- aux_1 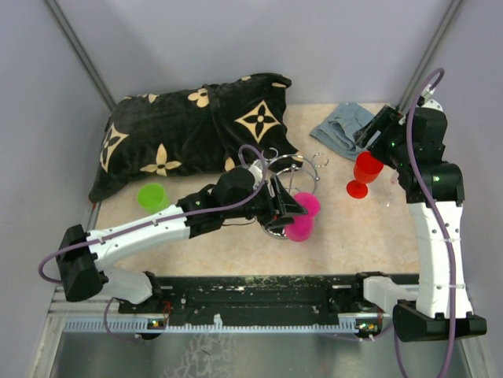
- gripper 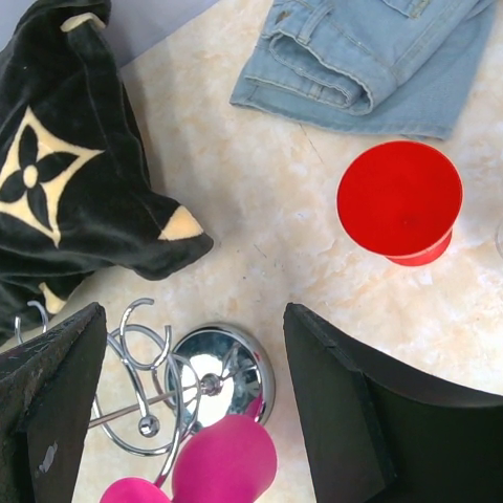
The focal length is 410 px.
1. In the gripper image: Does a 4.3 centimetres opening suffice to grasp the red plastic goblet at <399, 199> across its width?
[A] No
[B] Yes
[A]
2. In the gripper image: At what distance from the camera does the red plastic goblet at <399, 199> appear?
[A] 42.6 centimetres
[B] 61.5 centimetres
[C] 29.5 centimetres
[C]
